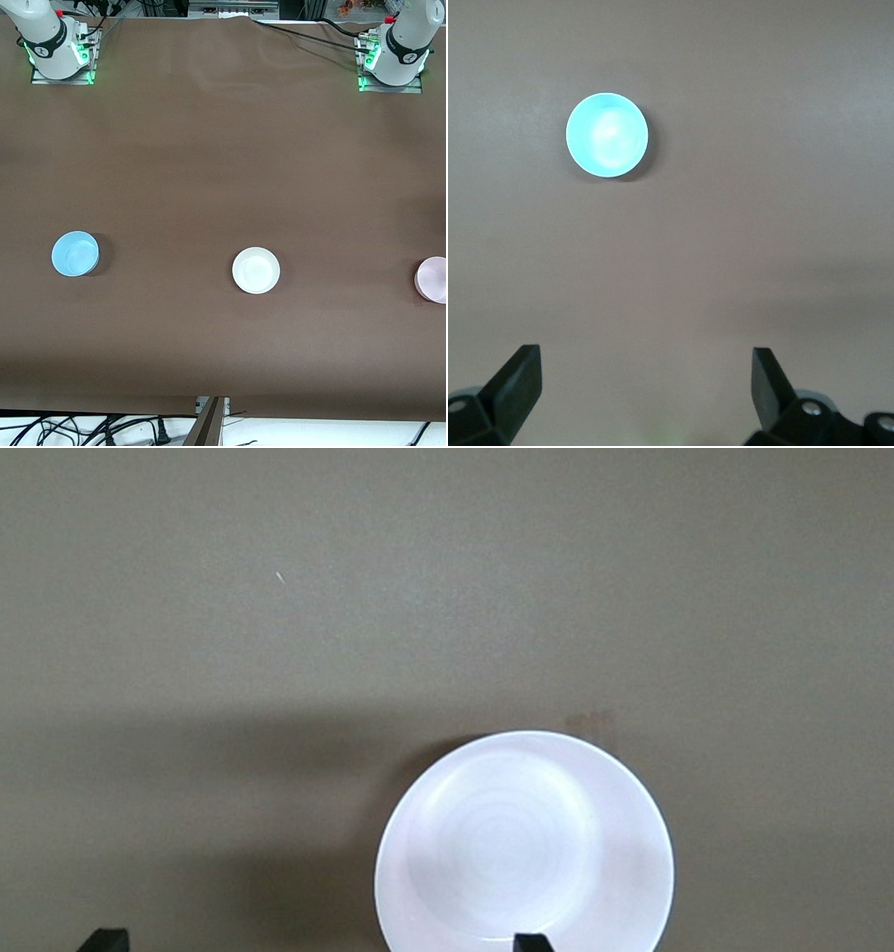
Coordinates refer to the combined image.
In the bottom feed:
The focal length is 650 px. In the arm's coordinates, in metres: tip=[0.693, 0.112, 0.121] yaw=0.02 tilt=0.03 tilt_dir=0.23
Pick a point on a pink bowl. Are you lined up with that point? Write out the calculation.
Pink bowl: at (524, 876)
Going straight down, the gripper lands at: (332, 814)
Gap right in the picture ≈ 0.087 m
Gap up in the picture ≈ -0.033 m
Picture right, in the arm's axes = (cos(yaw), sin(yaw)) = (cos(0.02), sin(0.02)) = (1.000, 0.020)
Picture up, in the arm's axes = (-sin(yaw), cos(yaw)) = (-0.020, 1.000)
Move = gap right × picture right + gap up × picture up = 0.087 × (1.000, 0.020) + (-0.033) × (-0.020, 1.000) = (0.088, -0.031) m
New position = tip + move = (0.693, 0.112) + (0.088, -0.031) = (0.781, 0.081) m
Distance to move = √(0.088² + (-0.031)²) = 0.093 m
Lined up (within 0.02 m)? 0.093 ≥ 0.02, so no
